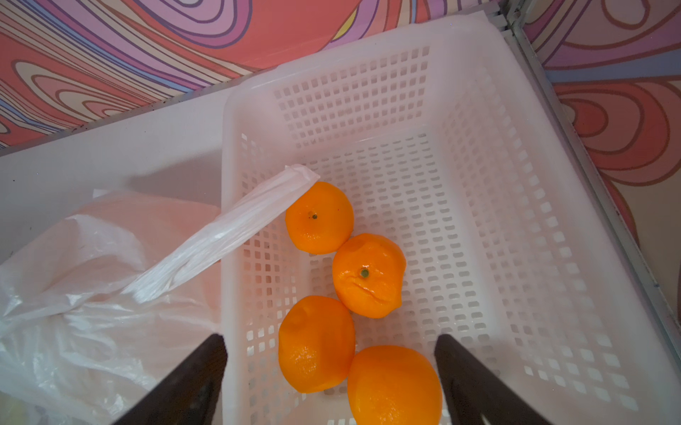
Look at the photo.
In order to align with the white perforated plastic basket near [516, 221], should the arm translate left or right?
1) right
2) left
1) right
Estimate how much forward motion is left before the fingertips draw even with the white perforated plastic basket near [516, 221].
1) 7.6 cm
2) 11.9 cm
2) 11.9 cm
